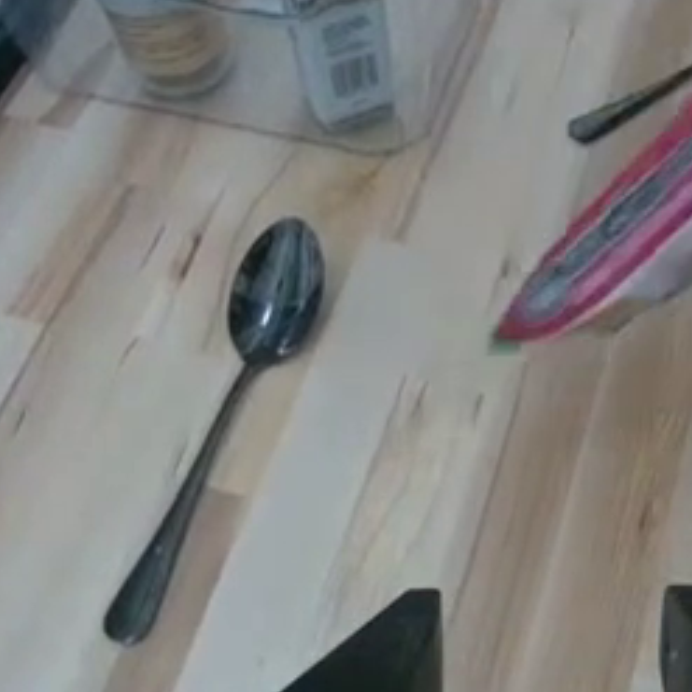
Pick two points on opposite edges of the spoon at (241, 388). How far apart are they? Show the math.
Actual span ≈ 19.5 cm
Endpoints: (147, 635), (305, 225)
Span in pixels = √((305 - 147)² + (635 - 225)²) = 439 px
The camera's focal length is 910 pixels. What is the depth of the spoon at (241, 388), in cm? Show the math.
Depth = focal length · actual span / span in pixels = 910 · 19.5 / 439 = 40.4 cm
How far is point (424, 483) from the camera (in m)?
0.40
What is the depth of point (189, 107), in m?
0.48
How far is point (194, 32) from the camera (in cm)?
43.3
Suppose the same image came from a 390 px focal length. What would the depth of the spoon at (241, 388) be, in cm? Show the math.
Depth = focal length · actual span / span in pixels = 390 · 19.5 / 439 = 17.3 cm
